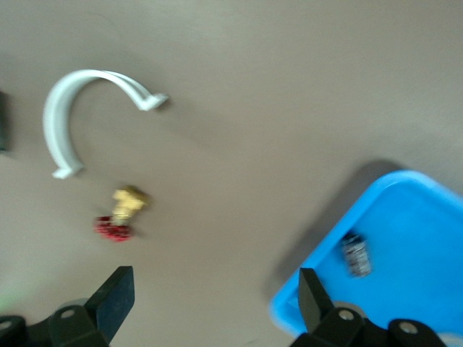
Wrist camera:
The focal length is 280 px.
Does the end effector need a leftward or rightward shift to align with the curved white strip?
left
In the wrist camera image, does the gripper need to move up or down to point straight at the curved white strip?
up
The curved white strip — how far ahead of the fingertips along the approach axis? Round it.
21cm
